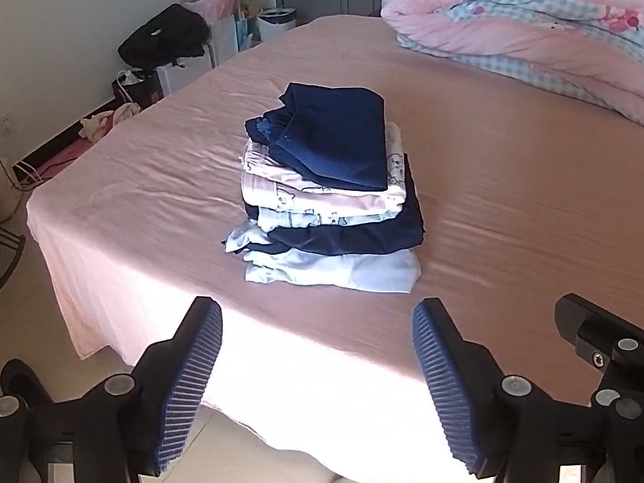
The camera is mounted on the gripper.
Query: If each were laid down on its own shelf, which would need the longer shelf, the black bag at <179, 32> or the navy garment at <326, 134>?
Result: The black bag.
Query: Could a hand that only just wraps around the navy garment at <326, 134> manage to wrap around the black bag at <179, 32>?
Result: No.
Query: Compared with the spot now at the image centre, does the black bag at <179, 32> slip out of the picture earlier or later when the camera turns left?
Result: Later.
